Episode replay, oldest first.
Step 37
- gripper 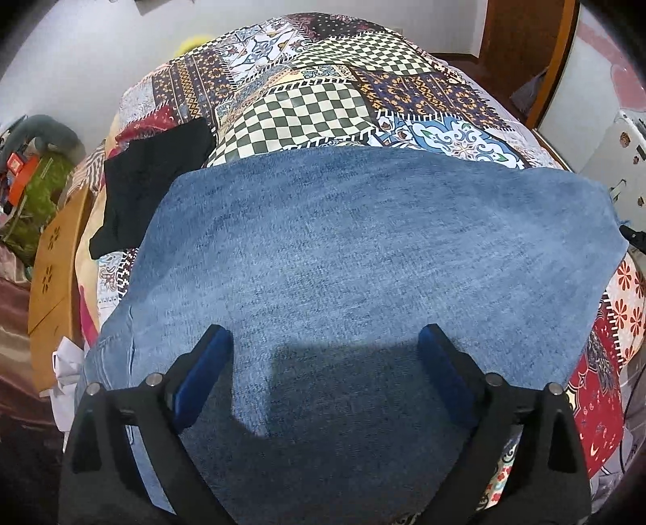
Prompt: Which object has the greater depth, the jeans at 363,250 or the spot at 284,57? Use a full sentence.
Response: Comparing the spot at 284,57 and the jeans at 363,250, the more distant object is the spot at 284,57.

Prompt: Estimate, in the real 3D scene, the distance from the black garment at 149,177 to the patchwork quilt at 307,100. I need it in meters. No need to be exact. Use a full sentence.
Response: The straight-line distance between the black garment at 149,177 and the patchwork quilt at 307,100 is 0.31 meters.

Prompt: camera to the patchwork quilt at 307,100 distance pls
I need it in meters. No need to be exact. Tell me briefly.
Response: The depth of the patchwork quilt at 307,100 is 0.25 meters.

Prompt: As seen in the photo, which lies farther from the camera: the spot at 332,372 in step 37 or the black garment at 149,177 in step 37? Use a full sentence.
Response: Of the pair the spot at 332,372 in step 37 and the black garment at 149,177 in step 37, the one farther out is the black garment at 149,177 in step 37.

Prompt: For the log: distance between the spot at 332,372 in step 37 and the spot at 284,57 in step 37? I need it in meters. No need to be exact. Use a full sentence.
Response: From the spot at 332,372 in step 37 to the spot at 284,57 in step 37 it is 0.57 meters.

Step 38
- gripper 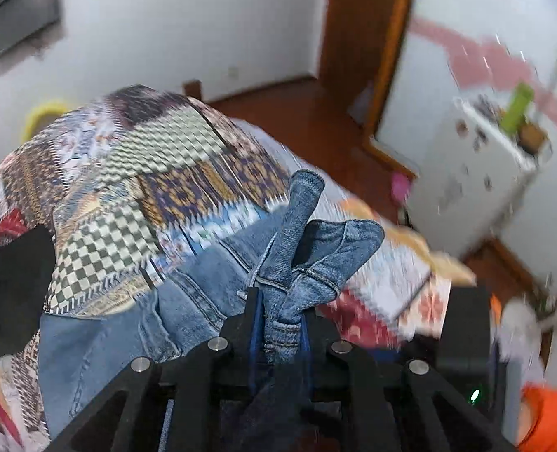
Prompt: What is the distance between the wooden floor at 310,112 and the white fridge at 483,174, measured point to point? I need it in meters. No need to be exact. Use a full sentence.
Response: A straight line from the wooden floor at 310,112 to the white fridge at 483,174 would be 1.30 meters long.

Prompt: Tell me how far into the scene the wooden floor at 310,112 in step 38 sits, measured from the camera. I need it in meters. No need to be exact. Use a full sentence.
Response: From the lens, the wooden floor at 310,112 in step 38 is about 1.66 meters away.

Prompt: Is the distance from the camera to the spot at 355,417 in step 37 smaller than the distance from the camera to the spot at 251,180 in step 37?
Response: yes

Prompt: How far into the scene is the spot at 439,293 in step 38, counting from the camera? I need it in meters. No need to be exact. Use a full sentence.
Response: From the lens, the spot at 439,293 in step 38 is about 0.29 meters away.

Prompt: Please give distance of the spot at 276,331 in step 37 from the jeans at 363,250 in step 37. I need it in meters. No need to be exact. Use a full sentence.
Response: The Euclidean distance from the spot at 276,331 in step 37 to the jeans at 363,250 in step 37 measures 0.06 meters.

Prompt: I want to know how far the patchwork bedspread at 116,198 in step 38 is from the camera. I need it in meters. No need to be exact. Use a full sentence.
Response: The estimated depth of the patchwork bedspread at 116,198 in step 38 from the camera is 0.34 meters.

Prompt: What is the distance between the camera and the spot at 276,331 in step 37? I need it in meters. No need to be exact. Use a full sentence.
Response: From where the picture was taken, the spot at 276,331 in step 37 is about 0.11 meters away.

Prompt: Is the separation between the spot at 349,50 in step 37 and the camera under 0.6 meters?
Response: yes

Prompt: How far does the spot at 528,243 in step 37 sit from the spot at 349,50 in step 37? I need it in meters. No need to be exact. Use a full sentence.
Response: Taking depth into account, the spot at 349,50 in step 37 and the spot at 528,243 in step 37 are 0.47 meters apart.

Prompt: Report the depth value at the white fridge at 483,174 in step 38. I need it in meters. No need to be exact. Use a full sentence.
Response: The camera depth at the white fridge at 483,174 in step 38 is 0.60 meters.

